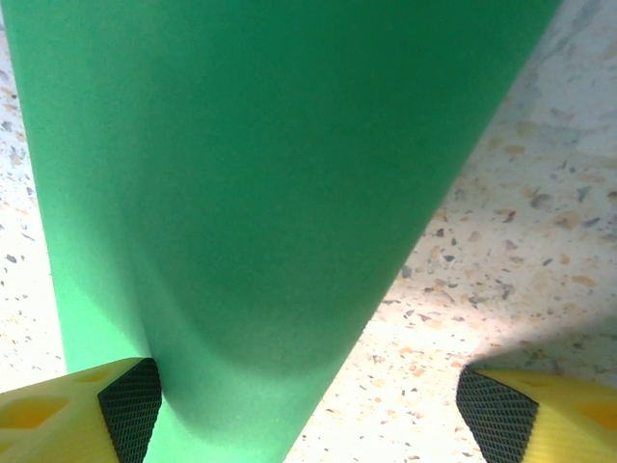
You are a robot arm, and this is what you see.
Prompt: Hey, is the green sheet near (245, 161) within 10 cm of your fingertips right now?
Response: Yes.

